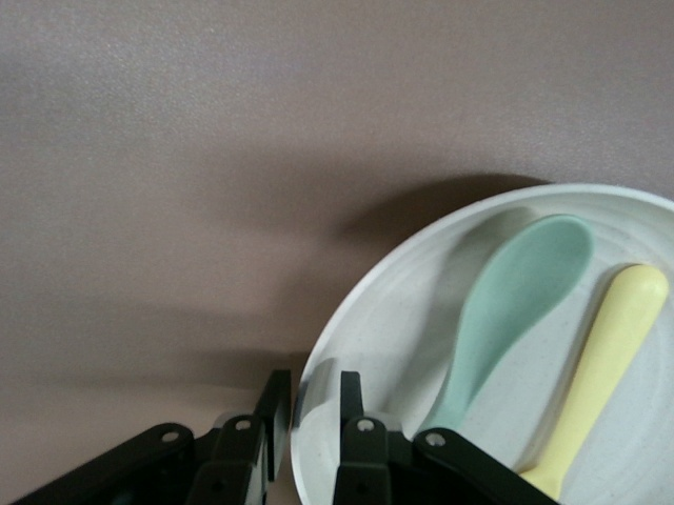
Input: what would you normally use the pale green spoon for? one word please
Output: eating
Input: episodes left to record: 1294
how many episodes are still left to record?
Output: there are 1294 episodes left to record.
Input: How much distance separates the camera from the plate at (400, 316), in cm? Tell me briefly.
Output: Estimated at 17.2 cm.
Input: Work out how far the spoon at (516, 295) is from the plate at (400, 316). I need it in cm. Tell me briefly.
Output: About 4.7 cm, straight-line.
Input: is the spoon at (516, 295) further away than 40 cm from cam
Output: no
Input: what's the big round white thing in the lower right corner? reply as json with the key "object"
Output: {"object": "plate"}
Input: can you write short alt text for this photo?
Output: a black gripper reaches over the edge of a white plate holding a pale green spoon and a yellow utensil.
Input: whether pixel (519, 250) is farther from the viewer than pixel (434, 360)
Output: no
